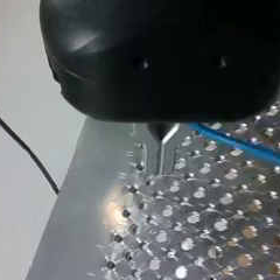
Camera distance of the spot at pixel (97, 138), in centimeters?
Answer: Around 31.0 cm.
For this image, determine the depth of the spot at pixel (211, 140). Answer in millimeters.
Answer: Around 288 mm.
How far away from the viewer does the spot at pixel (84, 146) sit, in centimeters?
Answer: Around 30.8 cm.
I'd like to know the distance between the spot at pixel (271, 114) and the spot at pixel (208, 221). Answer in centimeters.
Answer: Around 10.0 cm.
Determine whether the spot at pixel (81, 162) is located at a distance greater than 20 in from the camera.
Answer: No.
